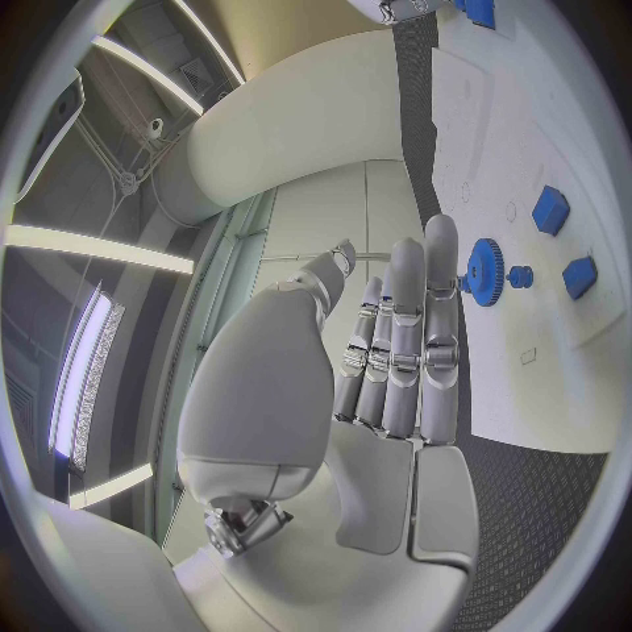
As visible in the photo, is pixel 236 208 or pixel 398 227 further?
pixel 236 208

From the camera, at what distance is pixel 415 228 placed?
1.164 meters

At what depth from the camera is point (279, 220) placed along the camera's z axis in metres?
1.587

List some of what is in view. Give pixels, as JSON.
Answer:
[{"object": "gear", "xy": [485, 273]}]

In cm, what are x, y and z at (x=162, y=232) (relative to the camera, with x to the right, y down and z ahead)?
(-169.0, -74.5, 143.1)

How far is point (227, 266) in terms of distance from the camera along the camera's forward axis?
6.667ft

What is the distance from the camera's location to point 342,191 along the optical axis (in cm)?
143.2

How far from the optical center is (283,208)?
161.0 cm

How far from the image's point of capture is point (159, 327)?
1429mm

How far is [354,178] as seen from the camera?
143.0cm

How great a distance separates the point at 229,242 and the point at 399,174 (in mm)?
1994

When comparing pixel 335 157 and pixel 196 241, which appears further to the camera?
pixel 196 241

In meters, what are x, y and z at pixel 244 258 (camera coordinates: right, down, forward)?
(-0.882, -0.565, 1.986)

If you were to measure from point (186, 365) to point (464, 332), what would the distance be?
2.084 meters

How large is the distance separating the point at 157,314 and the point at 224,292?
0.799 m

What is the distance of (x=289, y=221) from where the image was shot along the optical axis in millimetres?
1545

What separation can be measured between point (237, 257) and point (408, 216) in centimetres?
188.0

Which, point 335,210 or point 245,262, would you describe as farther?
point 245,262
